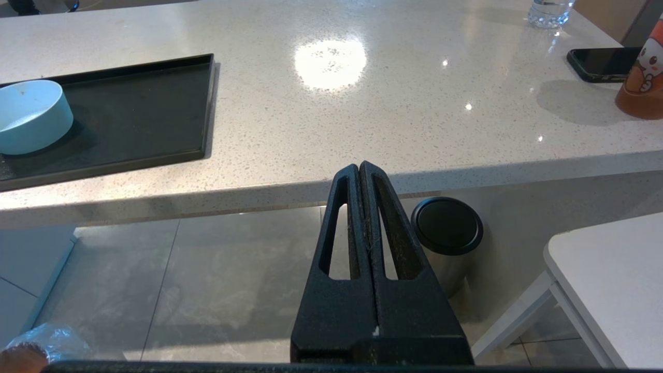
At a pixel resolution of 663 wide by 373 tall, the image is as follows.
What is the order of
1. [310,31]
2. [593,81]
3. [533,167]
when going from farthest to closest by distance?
[310,31] → [593,81] → [533,167]

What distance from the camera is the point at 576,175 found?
0.416 m

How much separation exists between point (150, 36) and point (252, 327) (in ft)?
2.889

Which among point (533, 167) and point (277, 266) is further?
point (277, 266)

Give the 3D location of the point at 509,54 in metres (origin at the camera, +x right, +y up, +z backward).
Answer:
(0.287, 0.224, -0.539)

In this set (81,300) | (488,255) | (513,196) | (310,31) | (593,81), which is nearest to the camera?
(593,81)

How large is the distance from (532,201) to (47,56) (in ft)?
3.424

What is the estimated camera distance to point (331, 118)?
0.457 meters

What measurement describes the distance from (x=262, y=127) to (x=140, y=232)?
3.825 ft

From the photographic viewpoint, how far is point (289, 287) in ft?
3.827

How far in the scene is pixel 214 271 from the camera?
48.26 inches

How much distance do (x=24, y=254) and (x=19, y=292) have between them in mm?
118

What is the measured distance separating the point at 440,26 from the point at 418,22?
4.2cm

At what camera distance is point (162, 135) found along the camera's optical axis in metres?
0.448

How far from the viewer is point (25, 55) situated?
0.632m

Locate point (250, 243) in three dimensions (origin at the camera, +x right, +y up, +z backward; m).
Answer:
(-0.328, -0.205, -1.291)

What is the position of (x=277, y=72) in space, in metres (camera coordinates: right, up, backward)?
(-0.093, 0.194, -0.542)

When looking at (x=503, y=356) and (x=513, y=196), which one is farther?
(x=503, y=356)

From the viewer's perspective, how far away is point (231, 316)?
1.116 meters

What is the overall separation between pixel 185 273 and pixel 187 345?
263 millimetres

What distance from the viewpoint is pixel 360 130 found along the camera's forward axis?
0.436 m

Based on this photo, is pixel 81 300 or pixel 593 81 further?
pixel 81 300

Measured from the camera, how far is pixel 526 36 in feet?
1.882
